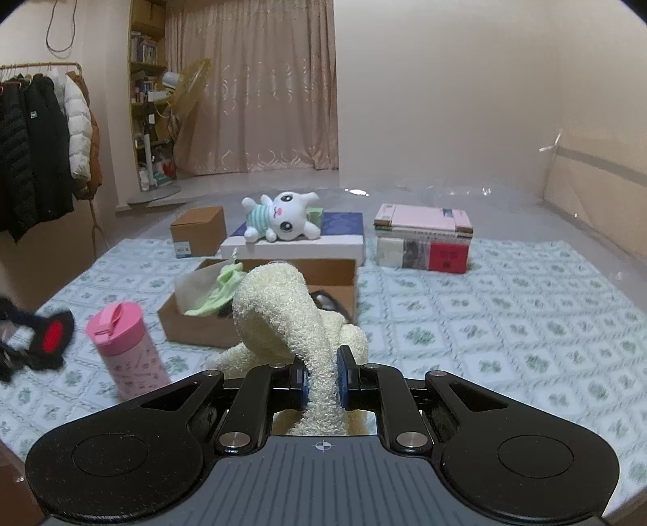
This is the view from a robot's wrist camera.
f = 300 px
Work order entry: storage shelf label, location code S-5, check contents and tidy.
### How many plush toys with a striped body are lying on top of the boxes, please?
Just one

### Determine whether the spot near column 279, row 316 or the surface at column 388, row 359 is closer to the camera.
It's the spot near column 279, row 316.

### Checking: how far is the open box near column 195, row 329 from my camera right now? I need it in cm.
That's 46.7 centimetres.

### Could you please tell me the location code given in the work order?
The location code in the work order is S-5.

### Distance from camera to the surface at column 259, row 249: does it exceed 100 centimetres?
No.

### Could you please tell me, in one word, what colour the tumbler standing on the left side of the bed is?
Pink

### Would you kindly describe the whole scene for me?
A gripper reaches toward a fluffy cream-coloured item over a bed-like surface with a patterned cover. Several boxes, a plush toy and a tumbler are set out on it. Behind are a rack of jackets, a shelf of assorted things and a drawn curtain.

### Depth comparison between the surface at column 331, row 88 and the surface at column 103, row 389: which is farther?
My answer is the surface at column 331, row 88.

